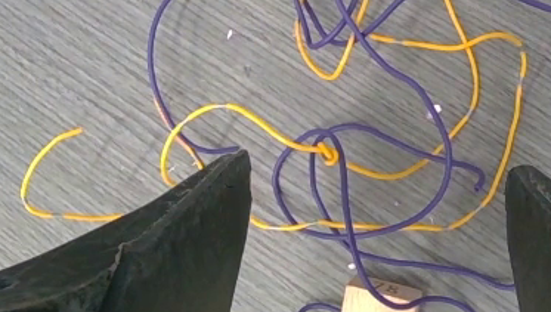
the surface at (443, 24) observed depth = 0.21 meters
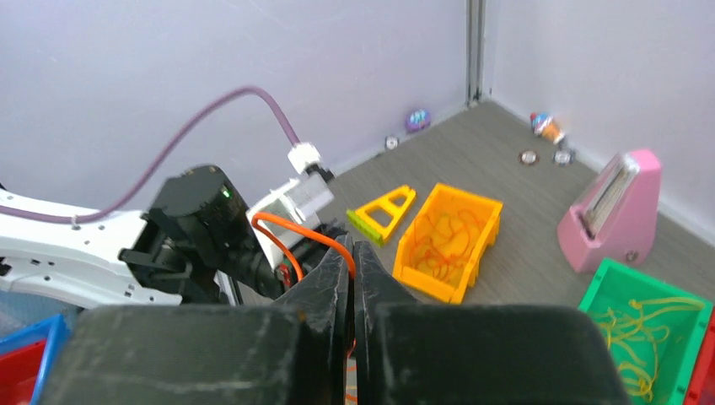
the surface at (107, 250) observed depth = 0.35 meters
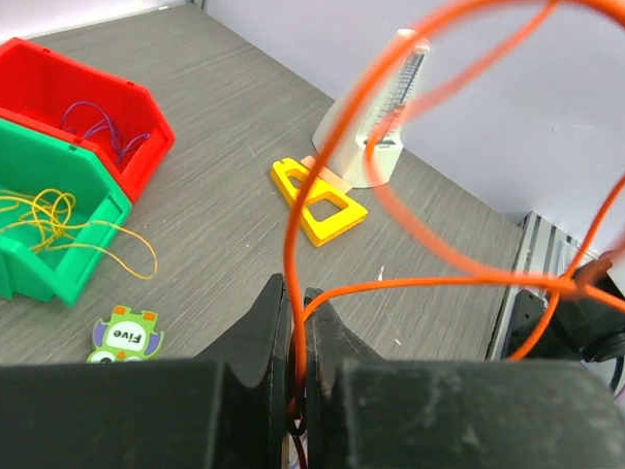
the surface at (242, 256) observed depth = 0.48 meters
